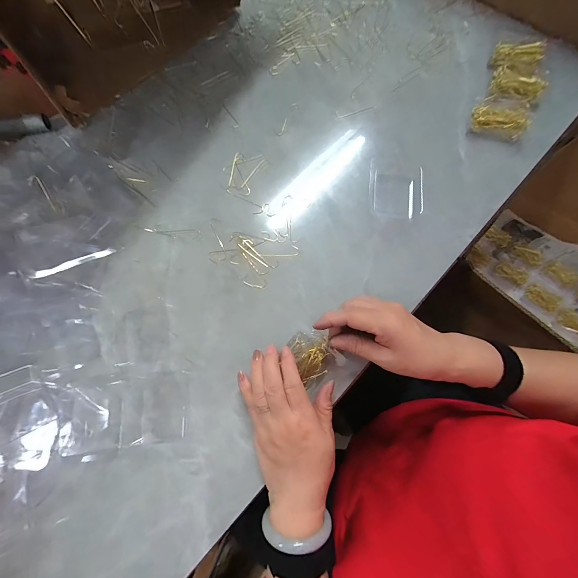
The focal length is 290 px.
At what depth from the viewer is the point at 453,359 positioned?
28.3cm

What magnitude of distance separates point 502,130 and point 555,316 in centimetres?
50.0

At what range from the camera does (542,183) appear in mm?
641

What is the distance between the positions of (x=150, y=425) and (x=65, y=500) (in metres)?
0.117

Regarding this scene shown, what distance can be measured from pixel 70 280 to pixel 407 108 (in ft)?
1.752

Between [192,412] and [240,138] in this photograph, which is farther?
[240,138]

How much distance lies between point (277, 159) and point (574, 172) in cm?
56.1

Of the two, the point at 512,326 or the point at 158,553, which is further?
the point at 512,326

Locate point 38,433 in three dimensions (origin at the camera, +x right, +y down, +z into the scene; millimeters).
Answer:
(-280, 161, 324)

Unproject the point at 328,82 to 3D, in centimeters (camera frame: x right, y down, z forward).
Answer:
(6.5, -33.7, 47.3)

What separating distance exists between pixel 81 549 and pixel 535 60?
2.882 feet

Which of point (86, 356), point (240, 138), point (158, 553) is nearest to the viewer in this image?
point (158, 553)

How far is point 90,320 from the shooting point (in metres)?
0.365

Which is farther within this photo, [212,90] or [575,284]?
[575,284]

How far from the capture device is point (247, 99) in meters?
0.463

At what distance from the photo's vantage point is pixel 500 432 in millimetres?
248

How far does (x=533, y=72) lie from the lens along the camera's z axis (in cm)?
44.1

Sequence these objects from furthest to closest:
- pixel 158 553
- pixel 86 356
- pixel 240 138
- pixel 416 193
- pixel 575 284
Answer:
pixel 575 284, pixel 240 138, pixel 416 193, pixel 86 356, pixel 158 553

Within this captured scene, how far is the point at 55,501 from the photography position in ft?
1.036

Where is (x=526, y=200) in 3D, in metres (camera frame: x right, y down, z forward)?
(0.590, -0.220, 0.720)

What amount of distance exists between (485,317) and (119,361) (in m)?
0.559

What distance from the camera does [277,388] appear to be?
29.2 centimetres

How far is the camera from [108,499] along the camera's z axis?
0.314 m
